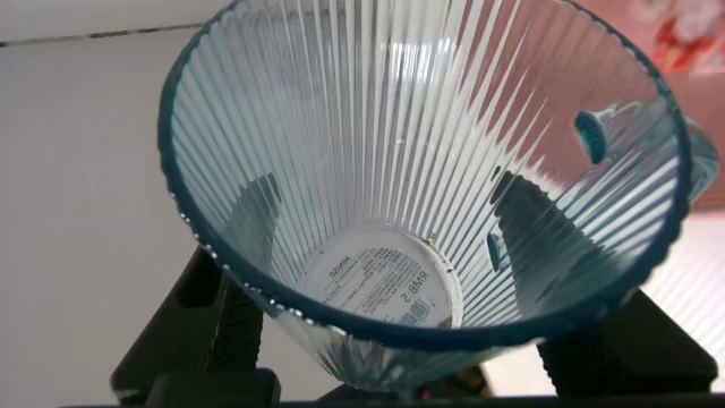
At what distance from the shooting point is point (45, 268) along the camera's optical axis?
1.065ft

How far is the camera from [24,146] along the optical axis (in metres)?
0.358

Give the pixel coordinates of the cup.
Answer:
[407, 147]

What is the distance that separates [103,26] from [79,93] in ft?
0.249

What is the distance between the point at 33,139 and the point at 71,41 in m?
0.117

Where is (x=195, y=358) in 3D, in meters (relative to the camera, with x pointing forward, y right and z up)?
(0.066, -0.029, -0.028)

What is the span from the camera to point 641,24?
18.4 centimetres

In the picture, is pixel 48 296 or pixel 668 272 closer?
pixel 668 272

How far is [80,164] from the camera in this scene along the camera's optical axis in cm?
35.3

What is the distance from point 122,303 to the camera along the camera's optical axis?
1.035 ft

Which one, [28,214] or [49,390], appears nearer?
[49,390]

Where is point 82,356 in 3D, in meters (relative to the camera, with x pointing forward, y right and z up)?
(0.303, -0.229, -0.129)

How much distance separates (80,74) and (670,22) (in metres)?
0.488

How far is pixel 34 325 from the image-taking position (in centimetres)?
31.0

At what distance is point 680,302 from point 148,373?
0.277m

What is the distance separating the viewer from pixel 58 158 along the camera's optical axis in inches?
13.98

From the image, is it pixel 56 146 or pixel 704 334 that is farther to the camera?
pixel 56 146

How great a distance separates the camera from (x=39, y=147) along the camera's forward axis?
1.174 ft
